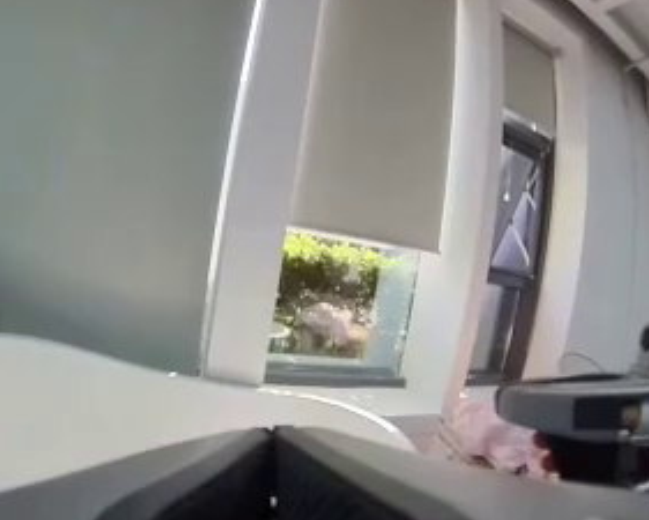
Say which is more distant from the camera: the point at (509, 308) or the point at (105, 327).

The point at (509, 308).

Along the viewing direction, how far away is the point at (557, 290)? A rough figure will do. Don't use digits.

One hundred eighty-eight centimetres.

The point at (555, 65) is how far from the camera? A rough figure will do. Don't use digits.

One hundred ninety-five centimetres.

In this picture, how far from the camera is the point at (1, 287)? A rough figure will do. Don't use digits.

Ninety-two centimetres.

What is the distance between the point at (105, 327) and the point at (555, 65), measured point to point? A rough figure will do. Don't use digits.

Two hundred ninety centimetres.

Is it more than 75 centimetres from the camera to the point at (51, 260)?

Yes.

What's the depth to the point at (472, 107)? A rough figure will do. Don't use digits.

One hundred fifty-three centimetres.

